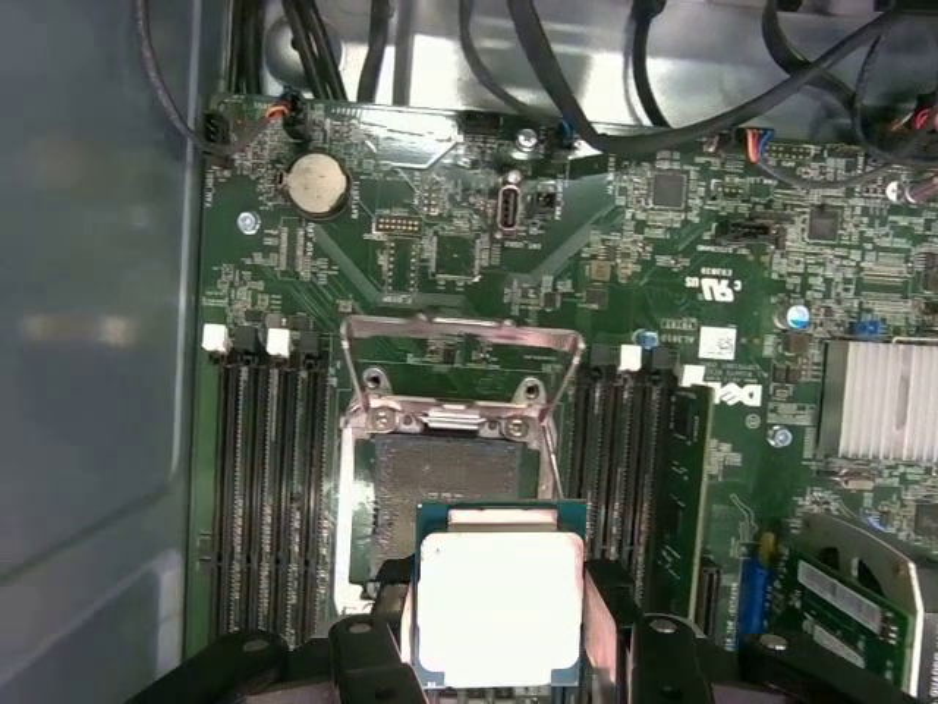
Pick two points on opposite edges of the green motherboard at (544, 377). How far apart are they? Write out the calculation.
Actual size ~ 22.7 cm
Opposite edges: (197, 377), (824, 377)
Size in pixels = 824 - 197 = 627 px
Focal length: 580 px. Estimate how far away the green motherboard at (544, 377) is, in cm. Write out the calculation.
Distance from the camera = focal length * actual size / size in pixels = 580 * 22.7 / 627 = 21.0 cm
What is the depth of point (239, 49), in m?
0.213
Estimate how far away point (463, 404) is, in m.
0.204
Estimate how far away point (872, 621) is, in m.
0.155
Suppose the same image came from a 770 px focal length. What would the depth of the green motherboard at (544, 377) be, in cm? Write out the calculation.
Distance from the camera = focal length * actual size / size in pixels = 770 * 22.7 / 627 = 27.9 cm
